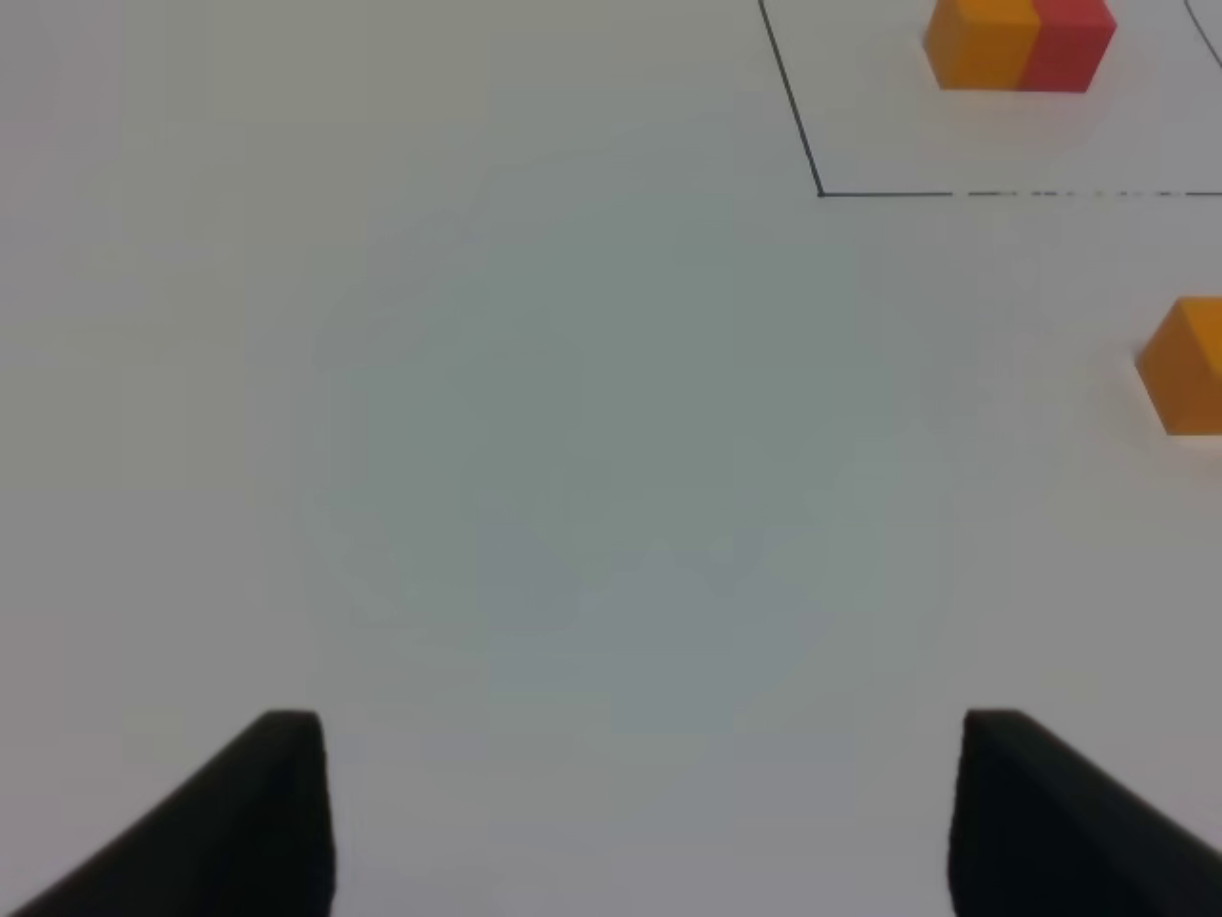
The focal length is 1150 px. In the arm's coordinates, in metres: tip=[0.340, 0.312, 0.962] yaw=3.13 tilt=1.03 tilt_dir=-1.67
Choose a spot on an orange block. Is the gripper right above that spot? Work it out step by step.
Orange block: at (1180, 358)
Spot straight below the gripper: below the picture
Gap right in the picture ~ 0.204 m
Gap up in the picture ~ 0.202 m
Picture right, in the arm's axes = (cos(yaw), sin(yaw)) = (cos(3.13), sin(3.13)) = (-1.000, 0.012)
Picture up, in the arm's axes = (-sin(yaw), cos(yaw)) = (-0.012, -1.000)
Move = gap right * picture right + gap up * picture up = 0.204 * (-1.000, 0.012) + 0.202 * (-0.012, -1.000) = (-0.206, -0.200) m
Target = tip + move = (0.340, 0.312) + (-0.206, -0.200) = (0.134, 0.112) m
Distance to move = sqrt((-0.206)**2 + (-0.200)**2) = 0.287 m
Lined up (within 0.02 m)? 0.287 >= 0.02, so no
